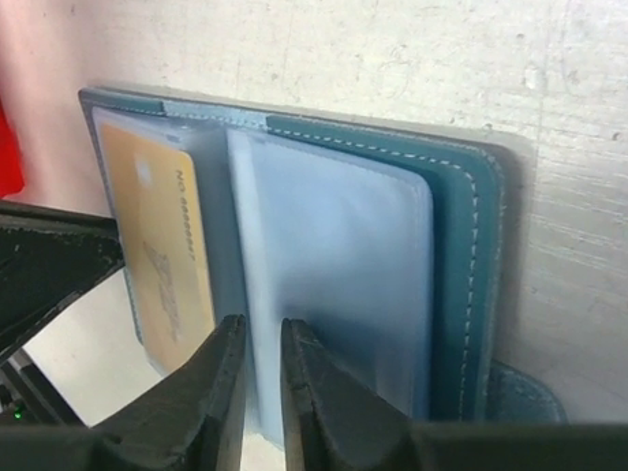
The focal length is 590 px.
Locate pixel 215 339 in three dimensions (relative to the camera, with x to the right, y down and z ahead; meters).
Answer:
(-0.021, 0.022, 0.122)

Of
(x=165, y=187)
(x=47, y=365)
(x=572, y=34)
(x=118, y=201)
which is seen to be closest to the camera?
(x=572, y=34)

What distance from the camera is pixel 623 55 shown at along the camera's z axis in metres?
0.08

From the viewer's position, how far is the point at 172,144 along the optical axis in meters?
0.15

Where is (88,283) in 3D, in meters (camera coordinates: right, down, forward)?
(-0.079, 0.017, 0.202)

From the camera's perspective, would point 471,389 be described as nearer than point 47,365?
Yes

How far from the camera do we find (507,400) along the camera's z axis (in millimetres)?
112

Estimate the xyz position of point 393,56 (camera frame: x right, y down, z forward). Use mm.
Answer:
(14, -32, 108)

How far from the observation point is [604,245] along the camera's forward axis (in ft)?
0.30

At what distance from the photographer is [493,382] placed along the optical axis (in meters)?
0.11

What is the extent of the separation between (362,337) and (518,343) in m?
0.03

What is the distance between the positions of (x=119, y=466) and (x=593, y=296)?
3.15 inches

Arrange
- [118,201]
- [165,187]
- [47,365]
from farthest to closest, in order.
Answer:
[47,365]
[118,201]
[165,187]

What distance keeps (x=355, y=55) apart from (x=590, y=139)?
0.05 meters

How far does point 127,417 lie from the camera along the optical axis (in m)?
0.08

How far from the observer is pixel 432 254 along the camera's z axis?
0.354 ft

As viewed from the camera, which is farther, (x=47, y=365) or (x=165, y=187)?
(x=47, y=365)

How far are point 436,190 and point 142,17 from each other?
0.349 ft

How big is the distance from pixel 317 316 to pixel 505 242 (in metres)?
0.05

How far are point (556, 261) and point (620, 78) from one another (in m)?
0.03

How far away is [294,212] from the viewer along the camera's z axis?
0.13 m

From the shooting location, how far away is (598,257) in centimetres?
9.2
